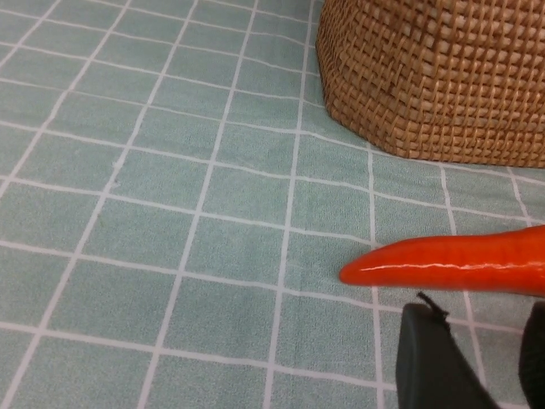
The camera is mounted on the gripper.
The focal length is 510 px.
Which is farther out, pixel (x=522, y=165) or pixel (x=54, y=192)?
Pixel (x=522, y=165).
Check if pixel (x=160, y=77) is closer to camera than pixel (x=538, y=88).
No.
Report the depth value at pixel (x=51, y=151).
Around 27.8 centimetres.
